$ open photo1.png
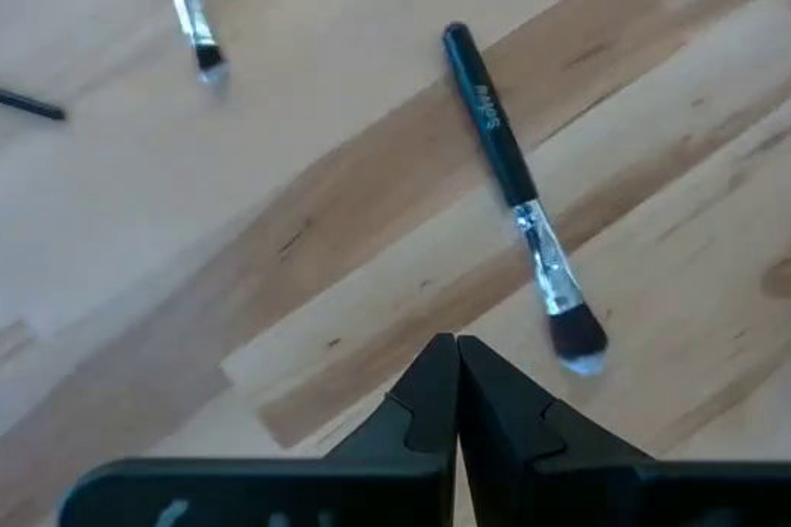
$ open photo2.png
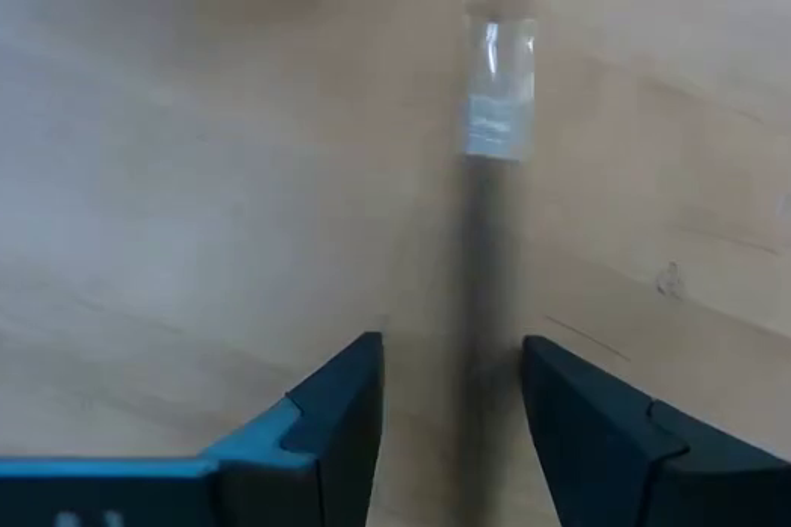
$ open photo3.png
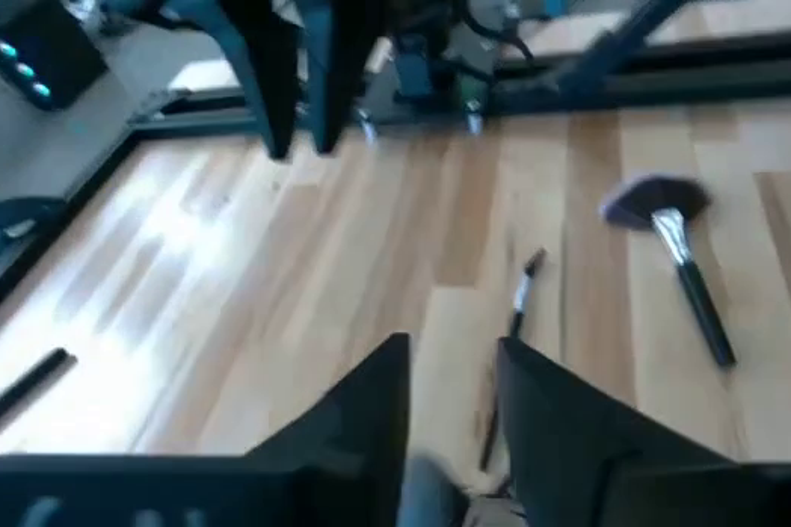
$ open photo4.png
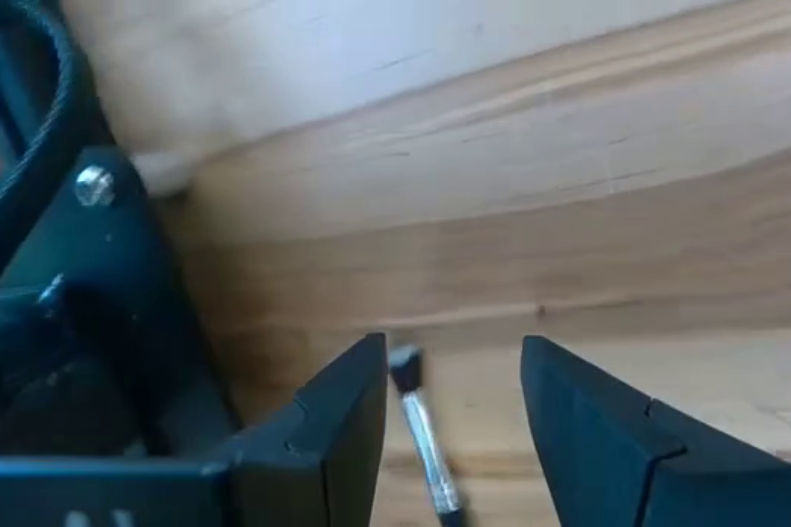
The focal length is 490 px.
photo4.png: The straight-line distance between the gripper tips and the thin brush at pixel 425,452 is 1.8 inches.
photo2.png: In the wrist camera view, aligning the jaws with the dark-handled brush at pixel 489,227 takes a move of 0.2 inches to the right and 1.2 inches up.
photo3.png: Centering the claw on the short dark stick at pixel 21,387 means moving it 12.2 inches to the left and 5.8 inches down.
